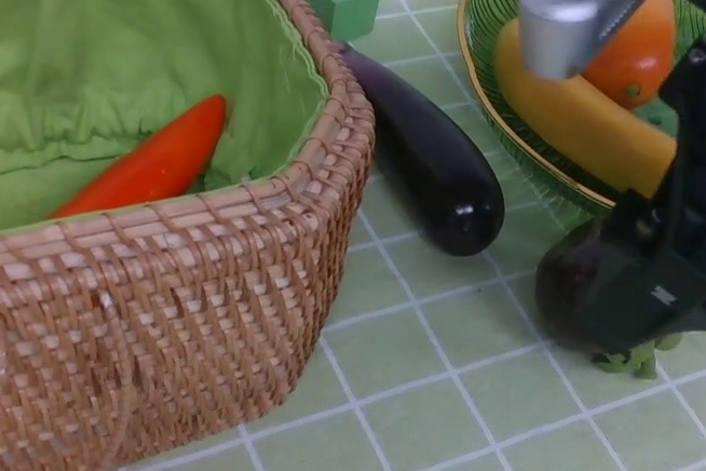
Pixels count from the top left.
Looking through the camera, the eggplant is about 18 in away.
